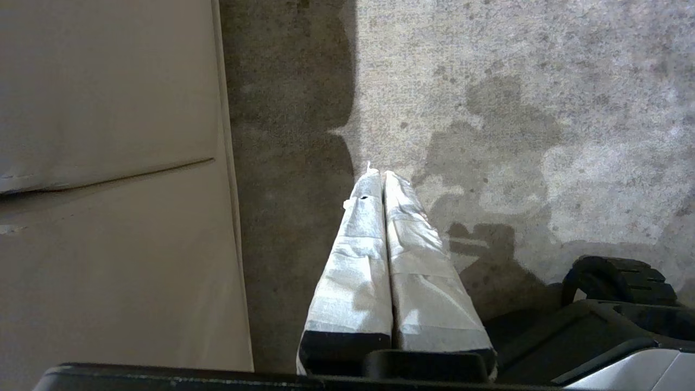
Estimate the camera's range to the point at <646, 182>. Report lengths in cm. That's 48.2 centimeters.
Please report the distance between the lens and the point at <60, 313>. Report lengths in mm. Maybe 144 millimeters.
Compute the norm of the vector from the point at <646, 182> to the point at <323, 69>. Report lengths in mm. I get 472 millimeters.
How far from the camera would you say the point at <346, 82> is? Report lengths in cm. About 47.7 centimeters.
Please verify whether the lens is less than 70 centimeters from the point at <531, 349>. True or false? True.
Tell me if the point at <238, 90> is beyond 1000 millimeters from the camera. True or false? False.
